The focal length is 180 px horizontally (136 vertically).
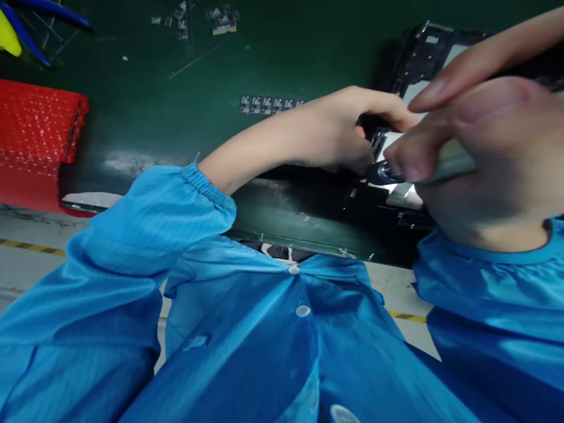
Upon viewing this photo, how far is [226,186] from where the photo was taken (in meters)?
0.13

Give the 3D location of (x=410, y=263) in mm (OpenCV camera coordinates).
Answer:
(146, 82, 281)

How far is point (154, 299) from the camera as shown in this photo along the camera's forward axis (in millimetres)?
194

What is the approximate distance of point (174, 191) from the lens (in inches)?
4.43

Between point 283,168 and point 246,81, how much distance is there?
13.3 centimetres

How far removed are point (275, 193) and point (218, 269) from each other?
246 millimetres

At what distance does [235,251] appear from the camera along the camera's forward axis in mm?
367

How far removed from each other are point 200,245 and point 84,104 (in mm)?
339

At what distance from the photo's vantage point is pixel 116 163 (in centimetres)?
17.1

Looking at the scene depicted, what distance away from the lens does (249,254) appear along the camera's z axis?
1.204 feet

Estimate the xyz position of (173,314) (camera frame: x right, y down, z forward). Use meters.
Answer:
(-0.215, 0.278, 0.329)

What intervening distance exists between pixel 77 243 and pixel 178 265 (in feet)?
0.83

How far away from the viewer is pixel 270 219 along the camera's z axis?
0.23 meters

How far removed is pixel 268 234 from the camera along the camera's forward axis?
0.23 m

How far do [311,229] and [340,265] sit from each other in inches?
9.35

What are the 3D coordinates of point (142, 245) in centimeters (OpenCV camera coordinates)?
(-11.4, 3.9, 12.8)

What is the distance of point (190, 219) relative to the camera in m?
0.14

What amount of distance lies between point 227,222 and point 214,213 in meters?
0.01
